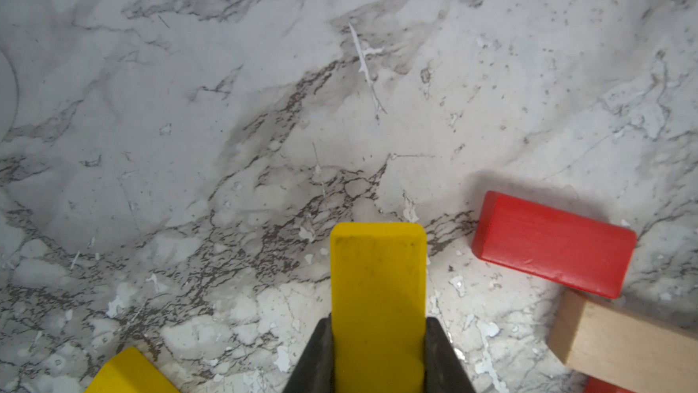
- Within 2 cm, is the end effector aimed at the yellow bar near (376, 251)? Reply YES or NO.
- NO
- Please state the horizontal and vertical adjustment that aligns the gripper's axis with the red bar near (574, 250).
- right by 8.8 cm, then up by 1.0 cm
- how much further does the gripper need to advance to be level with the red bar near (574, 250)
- 2.8 cm
